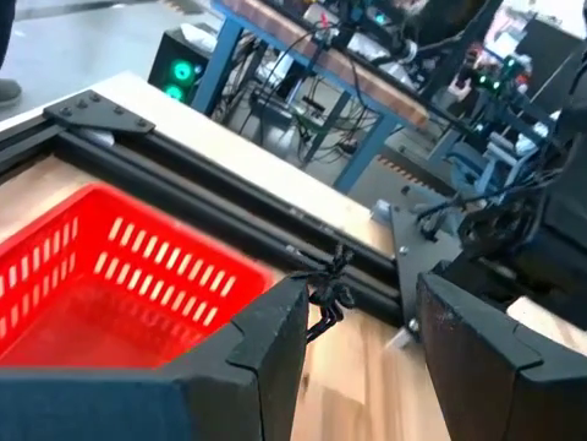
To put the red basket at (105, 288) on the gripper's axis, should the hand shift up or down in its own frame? Down.
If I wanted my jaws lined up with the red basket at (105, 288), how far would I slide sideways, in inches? Left by 5.7in.
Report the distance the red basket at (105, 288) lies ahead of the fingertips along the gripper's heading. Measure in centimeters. 10.9cm.
